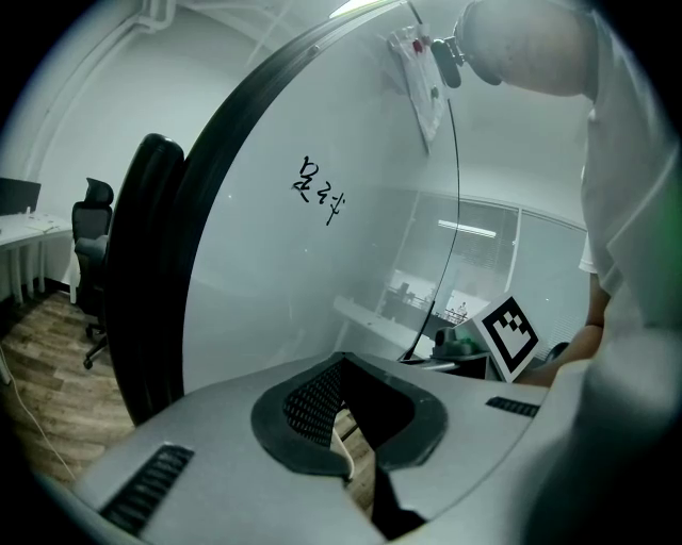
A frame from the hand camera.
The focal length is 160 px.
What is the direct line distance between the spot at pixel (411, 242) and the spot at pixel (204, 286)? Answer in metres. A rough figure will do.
Approx. 0.30 m.
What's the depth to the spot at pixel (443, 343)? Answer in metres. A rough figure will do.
Approx. 0.15 m.
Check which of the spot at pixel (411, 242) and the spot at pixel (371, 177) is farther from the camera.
The spot at pixel (411, 242).
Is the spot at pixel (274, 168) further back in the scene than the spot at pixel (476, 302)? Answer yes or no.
No.
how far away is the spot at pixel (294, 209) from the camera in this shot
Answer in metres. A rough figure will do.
Approx. 0.10 m.
